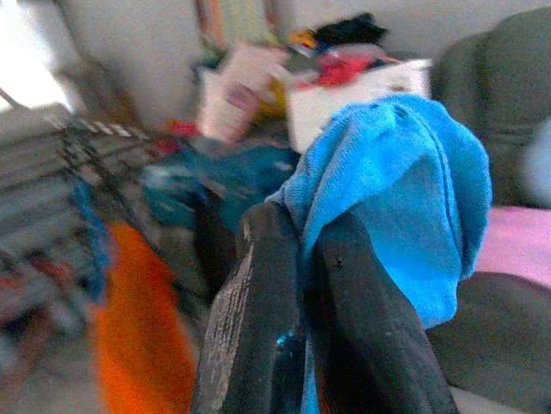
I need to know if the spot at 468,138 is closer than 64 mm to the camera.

no

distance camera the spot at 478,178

approximately 101 mm

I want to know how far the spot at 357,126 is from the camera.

approximately 83 mm

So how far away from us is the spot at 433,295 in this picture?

approximately 113 mm

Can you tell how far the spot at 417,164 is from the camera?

approximately 94 mm

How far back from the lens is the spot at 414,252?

approximately 109 mm

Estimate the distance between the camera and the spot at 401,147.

approximately 89 mm

